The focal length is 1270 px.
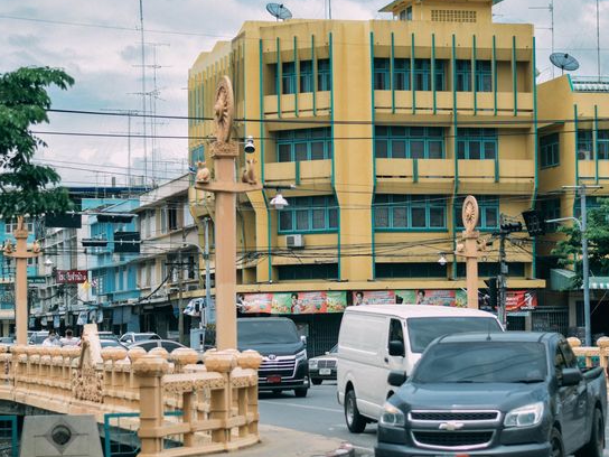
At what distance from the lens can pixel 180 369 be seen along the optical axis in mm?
19286

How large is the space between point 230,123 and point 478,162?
141ft

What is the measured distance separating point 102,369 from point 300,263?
128 feet

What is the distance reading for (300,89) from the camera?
207 feet

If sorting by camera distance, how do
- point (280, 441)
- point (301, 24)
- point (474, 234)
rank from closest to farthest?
point (280, 441) < point (474, 234) < point (301, 24)

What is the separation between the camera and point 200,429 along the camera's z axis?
55.1 ft

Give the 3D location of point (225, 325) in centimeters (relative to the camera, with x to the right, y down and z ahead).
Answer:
(-126, 155, 2028)

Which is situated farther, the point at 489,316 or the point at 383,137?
the point at 383,137

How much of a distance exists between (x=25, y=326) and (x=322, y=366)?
10108mm

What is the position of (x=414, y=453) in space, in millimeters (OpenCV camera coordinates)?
(1079, 2197, 12405)

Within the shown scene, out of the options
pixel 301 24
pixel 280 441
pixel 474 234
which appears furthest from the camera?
pixel 301 24

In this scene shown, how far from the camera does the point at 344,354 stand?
21939 millimetres

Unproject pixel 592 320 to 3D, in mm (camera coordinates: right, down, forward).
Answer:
(14861, 4761, 65314)

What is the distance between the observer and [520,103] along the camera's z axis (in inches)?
2491

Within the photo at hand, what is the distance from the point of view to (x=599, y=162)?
63537mm

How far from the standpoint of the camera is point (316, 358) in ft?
145

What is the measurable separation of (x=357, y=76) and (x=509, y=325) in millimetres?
14909

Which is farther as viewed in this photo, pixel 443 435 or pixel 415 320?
pixel 415 320

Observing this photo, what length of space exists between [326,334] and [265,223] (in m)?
6.35

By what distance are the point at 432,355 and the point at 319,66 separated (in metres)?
49.8

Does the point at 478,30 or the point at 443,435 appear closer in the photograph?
the point at 443,435

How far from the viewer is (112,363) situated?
913 inches

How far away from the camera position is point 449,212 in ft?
208
